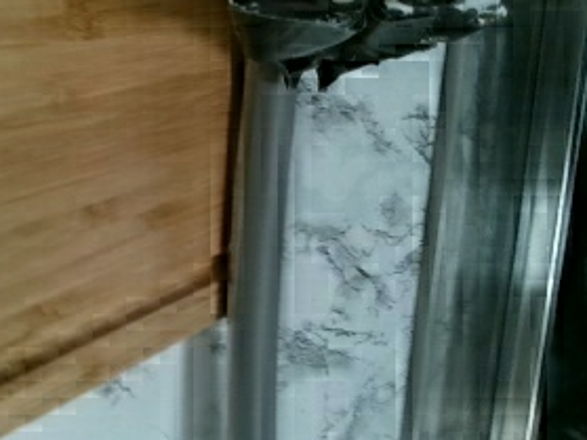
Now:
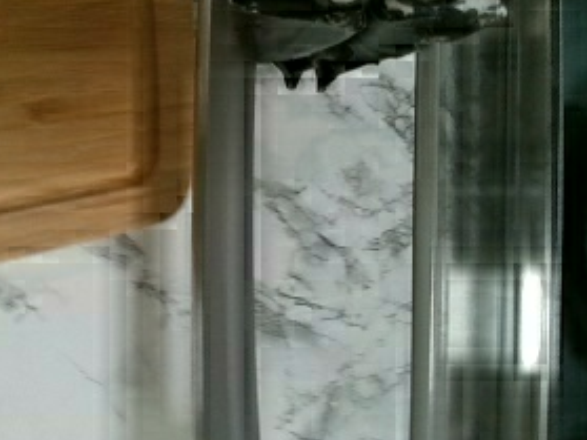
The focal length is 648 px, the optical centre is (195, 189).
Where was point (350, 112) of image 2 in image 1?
[391, 147]
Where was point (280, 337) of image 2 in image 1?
[322, 368]
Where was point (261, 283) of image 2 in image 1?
[310, 322]
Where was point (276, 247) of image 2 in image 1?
[324, 286]
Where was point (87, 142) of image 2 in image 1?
[192, 239]
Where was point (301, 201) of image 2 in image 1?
[346, 239]
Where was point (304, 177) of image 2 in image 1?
[350, 217]
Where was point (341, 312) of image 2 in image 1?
[370, 334]
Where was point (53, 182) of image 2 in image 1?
[164, 285]
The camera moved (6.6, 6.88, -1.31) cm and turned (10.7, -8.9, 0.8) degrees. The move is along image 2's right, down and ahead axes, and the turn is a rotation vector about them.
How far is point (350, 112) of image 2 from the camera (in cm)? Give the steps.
Match in image 1: (391, 147)
Lens distortion: small
Corrected for the turn = (391, 147) rotated by (-10.7, 8.9, -0.8) degrees = (509, 266)
Parallax in x = 509 − 350 = 159 px
Pixels from centre = 509 − 195 = 314 px
Depth = (focal length × move right − pixels from centre × move ahead) / parallax = (648 × 6.6 − 314 × (-1.31)) / 159 = (4276.8 − (-411.34)) / 159 = 4688.14 / 159 = 29.5 cm
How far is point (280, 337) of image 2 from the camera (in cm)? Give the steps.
Match in image 1: (322, 368)
Lens distortion: small
Corrected for the turn = (322, 368) rotated by (-10.7, 8.9, -0.8) degrees = (449, 517)
Parallax in y = 517 − 337 = 180 px
Pixels from centre = 517 − 189 = 328 px
Depth = (focal length × move down − pixels from centre × move ahead) / parallax = (648 × 6.88 − 328 × (-1.31)) / 180 = (4458.24 − (-429.68)) / 180 = 4887.92 / 180 = 27.2 cm
